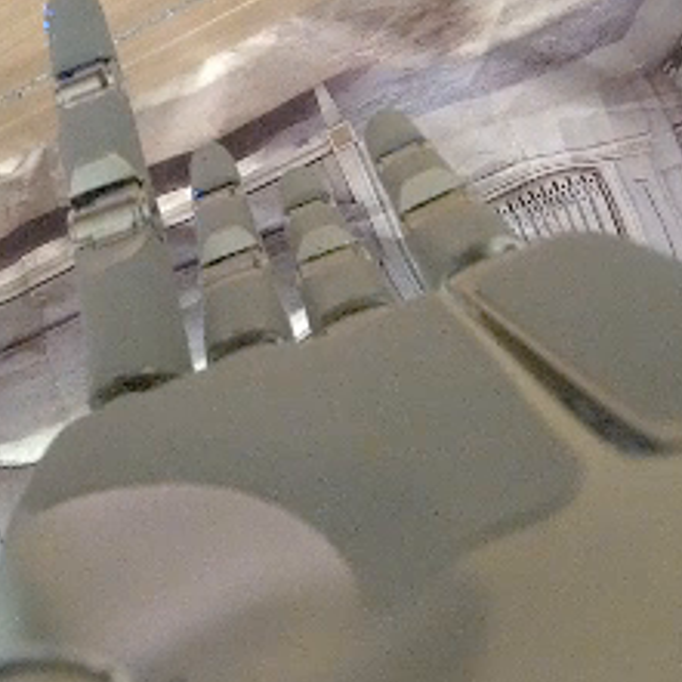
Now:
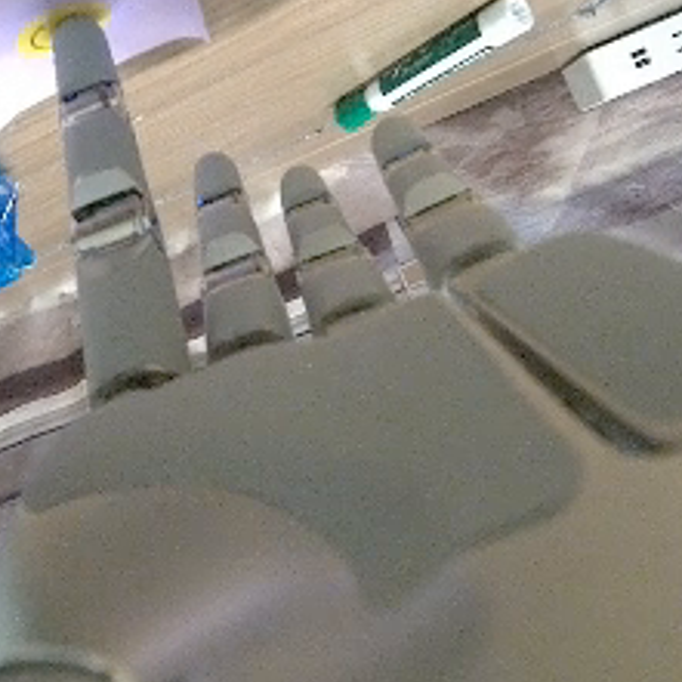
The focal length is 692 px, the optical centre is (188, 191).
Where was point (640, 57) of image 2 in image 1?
out of view
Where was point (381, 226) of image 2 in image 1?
[308, 94]
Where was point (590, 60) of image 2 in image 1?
out of view
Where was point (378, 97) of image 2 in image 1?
out of view
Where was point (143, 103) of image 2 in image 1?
out of view
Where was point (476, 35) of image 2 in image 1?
out of view
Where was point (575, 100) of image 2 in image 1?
out of view
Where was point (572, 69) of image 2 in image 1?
out of view
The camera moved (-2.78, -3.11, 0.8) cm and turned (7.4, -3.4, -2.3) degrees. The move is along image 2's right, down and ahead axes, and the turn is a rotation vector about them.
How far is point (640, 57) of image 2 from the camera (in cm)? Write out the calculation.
Match in image 1: out of view, so can't triangulate
Depth ≈ 60.1 cm
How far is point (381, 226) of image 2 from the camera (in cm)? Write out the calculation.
Match in image 1: (308, 94)
Lens distortion: small, but non-square pixels can throw off triangulation
Depth ≈ 74.1 cm
